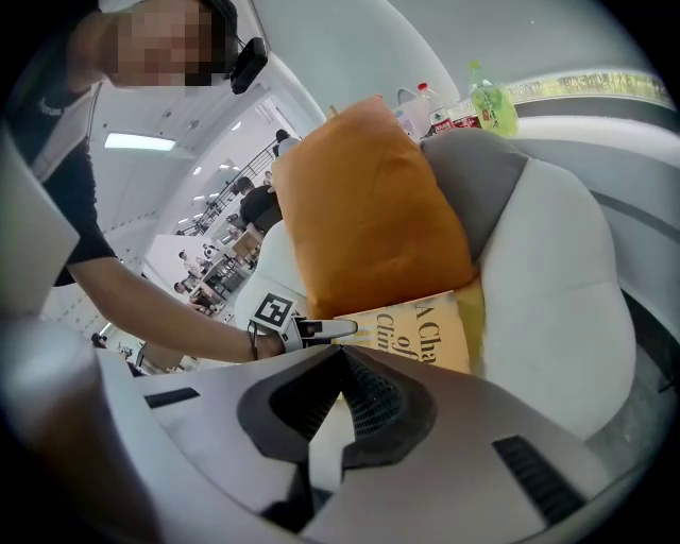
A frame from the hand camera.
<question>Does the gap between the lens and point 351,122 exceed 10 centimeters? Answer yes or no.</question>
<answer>yes</answer>
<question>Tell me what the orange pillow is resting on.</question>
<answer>The white and grey padded seat.</answer>
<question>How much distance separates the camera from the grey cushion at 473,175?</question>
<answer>roughly 24.5 centimeters</answer>
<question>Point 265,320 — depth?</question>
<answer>roughly 23.4 centimeters</answer>
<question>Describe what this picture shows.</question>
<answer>A wrist or hand-held gripper camera looks at a white and grey padded seat holding an orange pillow and a book, with a person reaching in from the left, bottles behind the seat and people at desks in the background.</answer>
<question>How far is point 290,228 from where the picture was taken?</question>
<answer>roughly 35.9 centimeters</answer>
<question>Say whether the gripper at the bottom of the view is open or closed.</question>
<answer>The gripper looks slightly open, with a narrow gap between its jaws.</answer>
